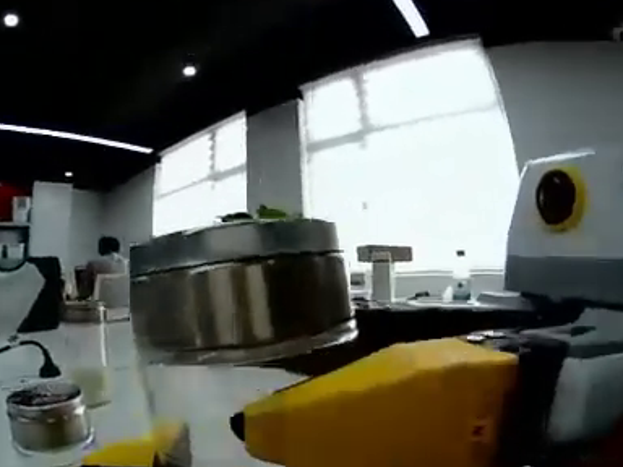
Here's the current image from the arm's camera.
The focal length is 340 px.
From this vantage point, how far off is the spot at pixel (477, 156)? Report lengths in m.
=> 2.19 meters
From where this photo was taken, how far away is the spot at pixel (171, 338)? Report lengths in m.
=> 0.07 meters
Am I right that the spot at pixel (120, 221) is closer to the camera than the spot at pixel (408, 109), or not? Answer yes or no.
=> no
Compute the depth difference, the spot at pixel (234, 135) minus the spot at pixel (421, 111). Report lengths in m.
=> 1.07 meters
If I'm looking through this camera, how far away is the spot at pixel (182, 208)? Report lengths in m.
=> 3.88 meters
Give me the direct distance from the spot at pixel (408, 109) to the spot at pixel (171, 338). Report lengths in m.
=> 2.75 meters
